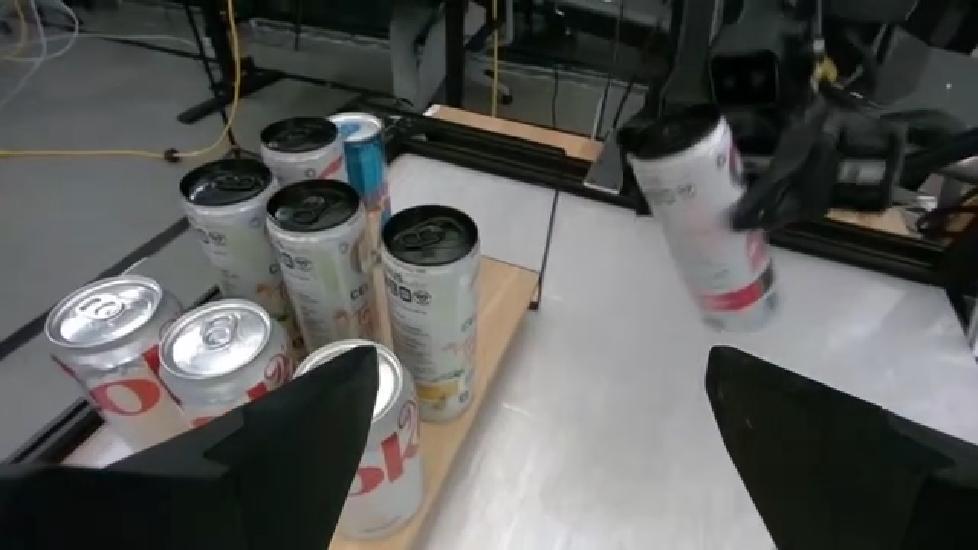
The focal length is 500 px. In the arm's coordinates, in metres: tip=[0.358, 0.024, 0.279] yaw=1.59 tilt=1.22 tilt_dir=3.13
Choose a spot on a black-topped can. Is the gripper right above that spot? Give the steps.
Black-topped can: at (430, 236)
Spot straight below the gripper: below the picture
Error right in the picture ≈ -0.039 m
Error up in the picture ≈ 0.157 m
Picture right, in the arm's axes = (cos(yaw), sin(yaw)) = (cos(1.59), sin(1.59)) = (-0.019, 1.000)
Picture up, in the arm's axes = (-sin(yaw), cos(yaw)) = (-1.000, -0.019)
Move = error right * picture right + error up * picture up = -0.039 * (-0.019, 1.000) + 0.157 * (-1.000, -0.019) = (-0.156, -0.042) m
Target = tip + move = (0.358, 0.024) + (-0.156, -0.042) = (0.202, -0.018) m
Distance to move = sqrt((-0.156)^2 + (-0.042)^2) = 0.162 m
Lined up (within 0.02 m)? 0.162 >= 0.02, so no
